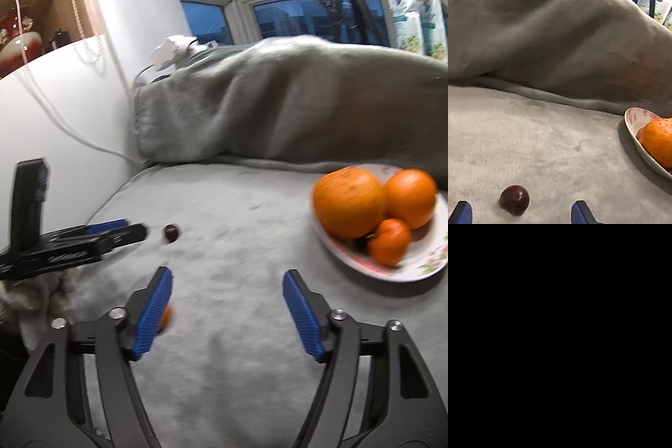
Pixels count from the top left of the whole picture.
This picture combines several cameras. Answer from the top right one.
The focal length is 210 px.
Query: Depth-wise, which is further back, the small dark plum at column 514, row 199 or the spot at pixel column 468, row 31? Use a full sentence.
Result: Seen from the camera, of the small dark plum at column 514, row 199 and the spot at pixel column 468, row 31 the further one is the spot at pixel column 468, row 31.
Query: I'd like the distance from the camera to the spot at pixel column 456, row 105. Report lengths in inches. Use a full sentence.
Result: In camera coordinates, the spot at pixel column 456, row 105 has a depth of 9.0 inches.
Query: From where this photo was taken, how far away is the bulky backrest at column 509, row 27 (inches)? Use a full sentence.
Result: The distance between the lens and the bulky backrest at column 509, row 27 is 9.7 inches.
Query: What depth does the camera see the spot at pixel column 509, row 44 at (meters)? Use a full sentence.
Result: The spot at pixel column 509, row 44 appears at a camera distance of 0.253 meters.
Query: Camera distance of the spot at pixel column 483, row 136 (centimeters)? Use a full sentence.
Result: Measured from the camera, the spot at pixel column 483, row 136 is 20.7 centimeters away.
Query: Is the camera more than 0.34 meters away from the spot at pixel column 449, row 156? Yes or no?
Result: No.
